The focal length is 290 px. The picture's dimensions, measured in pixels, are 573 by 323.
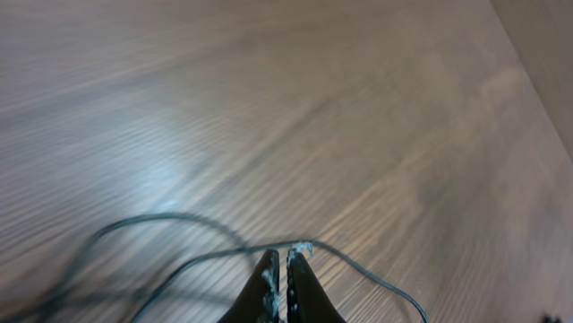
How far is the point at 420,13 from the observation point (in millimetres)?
502

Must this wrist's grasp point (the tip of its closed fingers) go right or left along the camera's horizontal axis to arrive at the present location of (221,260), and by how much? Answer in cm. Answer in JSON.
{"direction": "left", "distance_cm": 5.6}

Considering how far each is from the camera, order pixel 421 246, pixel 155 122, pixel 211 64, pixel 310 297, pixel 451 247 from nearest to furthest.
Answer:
1. pixel 310 297
2. pixel 155 122
3. pixel 211 64
4. pixel 421 246
5. pixel 451 247

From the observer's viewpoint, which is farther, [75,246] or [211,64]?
[211,64]

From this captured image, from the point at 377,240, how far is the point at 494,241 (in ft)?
0.833

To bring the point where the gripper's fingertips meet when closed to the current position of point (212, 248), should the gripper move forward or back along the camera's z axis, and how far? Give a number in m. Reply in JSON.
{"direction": "forward", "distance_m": 0.155}

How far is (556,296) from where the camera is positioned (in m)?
0.511

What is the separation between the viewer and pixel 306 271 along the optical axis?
7.6 cm

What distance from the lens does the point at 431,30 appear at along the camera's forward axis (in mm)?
506

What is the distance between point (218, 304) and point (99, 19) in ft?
0.862

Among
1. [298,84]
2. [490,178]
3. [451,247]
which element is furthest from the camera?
[490,178]

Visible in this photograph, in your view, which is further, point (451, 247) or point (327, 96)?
point (451, 247)

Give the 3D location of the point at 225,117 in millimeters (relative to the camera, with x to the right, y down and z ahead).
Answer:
(-61, -44, 283)

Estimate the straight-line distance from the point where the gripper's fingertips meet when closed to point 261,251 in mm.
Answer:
184

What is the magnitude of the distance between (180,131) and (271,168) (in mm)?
94

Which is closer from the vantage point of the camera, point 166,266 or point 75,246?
point 75,246

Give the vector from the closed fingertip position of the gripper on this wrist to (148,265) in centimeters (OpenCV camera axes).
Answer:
(-10.7, 4.6, 12.9)

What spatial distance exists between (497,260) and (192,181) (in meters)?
0.475

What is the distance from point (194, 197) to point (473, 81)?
546 millimetres

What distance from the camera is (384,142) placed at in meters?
0.384

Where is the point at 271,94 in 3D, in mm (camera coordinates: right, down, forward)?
(-17, -73, 315)

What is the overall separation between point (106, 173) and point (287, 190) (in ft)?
0.527

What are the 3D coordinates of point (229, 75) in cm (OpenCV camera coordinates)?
(-5.9, -8.8, 29.6)

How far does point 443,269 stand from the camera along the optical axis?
1.263ft

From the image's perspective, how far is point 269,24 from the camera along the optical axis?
335mm

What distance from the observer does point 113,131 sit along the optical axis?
233 millimetres

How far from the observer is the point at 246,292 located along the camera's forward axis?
0.065 meters
